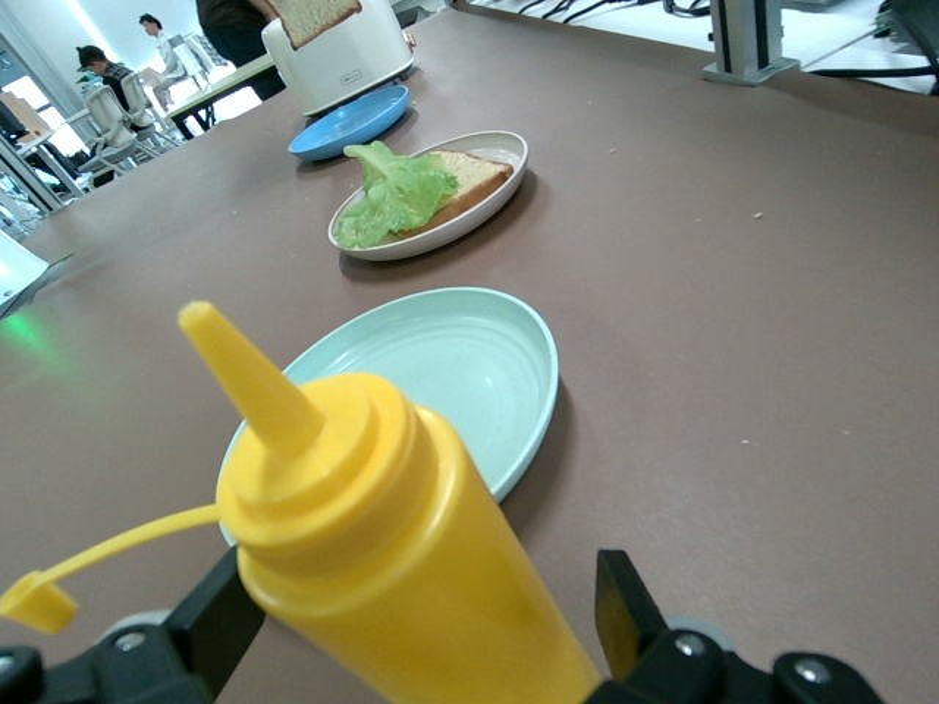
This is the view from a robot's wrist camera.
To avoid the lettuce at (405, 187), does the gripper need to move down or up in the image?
Down.
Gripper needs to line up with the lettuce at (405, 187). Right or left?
Left.
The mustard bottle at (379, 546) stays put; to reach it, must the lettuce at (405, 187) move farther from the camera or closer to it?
Closer.
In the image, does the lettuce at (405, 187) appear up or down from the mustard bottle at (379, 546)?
Up.
